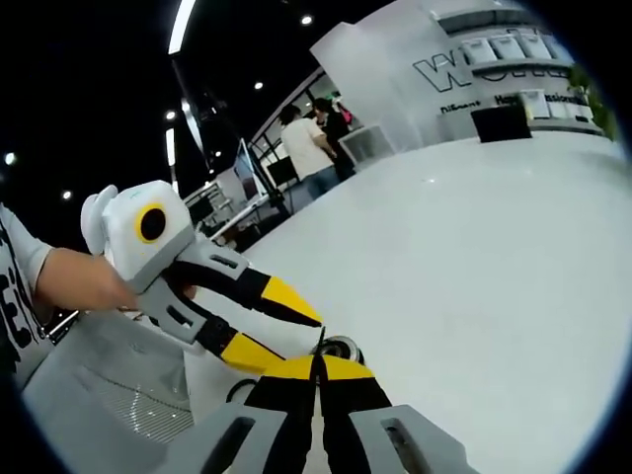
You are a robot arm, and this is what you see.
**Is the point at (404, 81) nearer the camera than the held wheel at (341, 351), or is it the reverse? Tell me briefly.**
I'd say the held wheel at (341, 351).

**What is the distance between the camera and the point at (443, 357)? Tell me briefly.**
About 10.8 cm from the camera.

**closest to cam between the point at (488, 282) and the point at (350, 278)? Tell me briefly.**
The point at (488, 282) is closer.

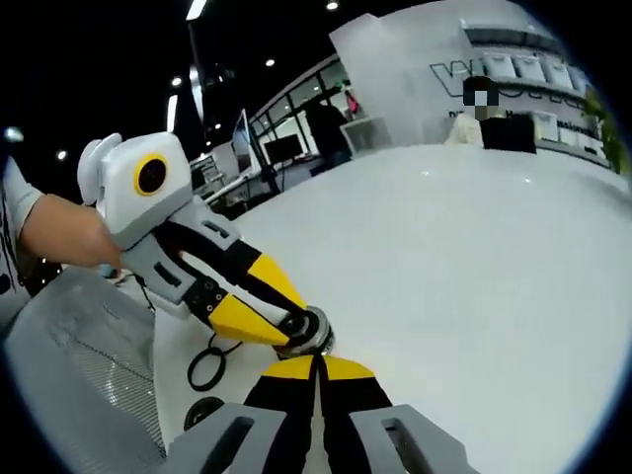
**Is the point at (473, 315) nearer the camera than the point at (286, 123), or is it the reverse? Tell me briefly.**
I'd say the point at (473, 315).

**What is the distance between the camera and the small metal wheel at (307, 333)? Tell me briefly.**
About 12.1 cm from the camera.

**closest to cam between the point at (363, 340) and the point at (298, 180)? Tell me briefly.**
The point at (363, 340) is closer.

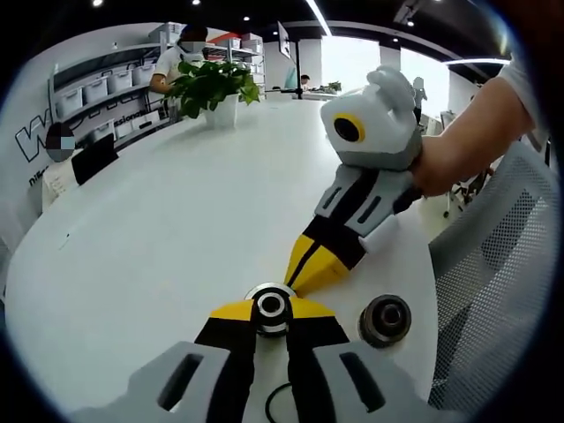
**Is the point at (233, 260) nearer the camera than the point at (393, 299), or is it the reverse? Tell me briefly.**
I'd say the point at (393, 299).

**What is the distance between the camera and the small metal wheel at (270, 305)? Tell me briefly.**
About 11.8 cm from the camera.

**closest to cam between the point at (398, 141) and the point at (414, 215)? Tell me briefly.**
The point at (398, 141) is closer.

